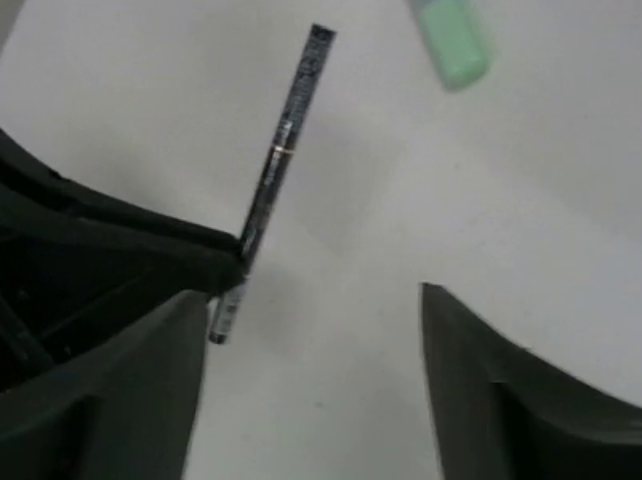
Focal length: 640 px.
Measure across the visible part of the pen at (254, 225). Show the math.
Physical span ~ 13.8 cm
Edge pixels: (214, 341), (324, 28)
Apparent span = sqrt((324 - 214)**2 + (341 - 28)**2) = 332 px
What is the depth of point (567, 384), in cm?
8.7
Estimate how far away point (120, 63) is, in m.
0.477
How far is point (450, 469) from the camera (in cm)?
11.5
